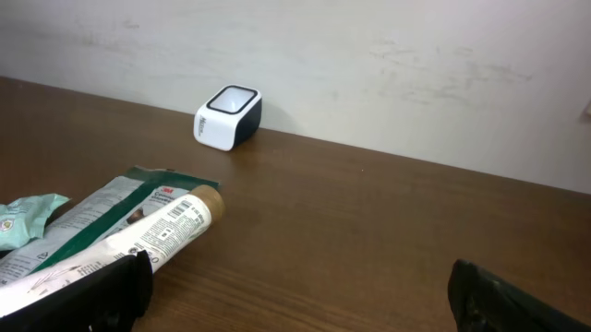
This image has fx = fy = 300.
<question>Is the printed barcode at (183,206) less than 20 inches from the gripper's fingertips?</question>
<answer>yes</answer>
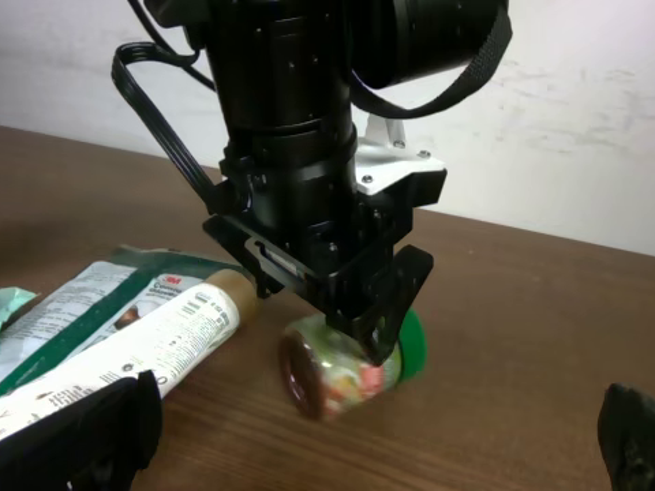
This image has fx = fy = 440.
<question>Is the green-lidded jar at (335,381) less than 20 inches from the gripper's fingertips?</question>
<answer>yes</answer>
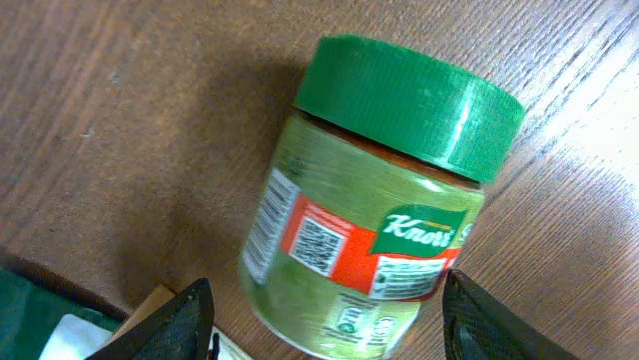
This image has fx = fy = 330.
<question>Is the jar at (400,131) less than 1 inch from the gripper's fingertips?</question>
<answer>no</answer>
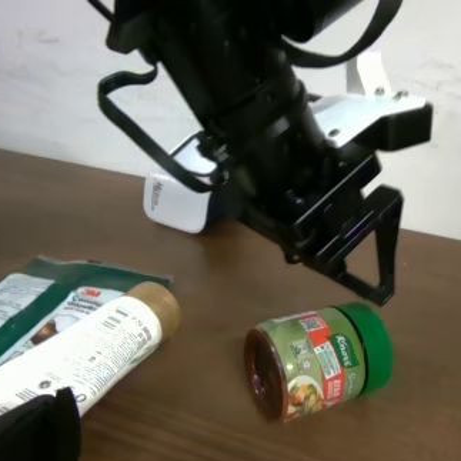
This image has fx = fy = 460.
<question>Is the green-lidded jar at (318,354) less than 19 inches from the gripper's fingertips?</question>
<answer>yes</answer>
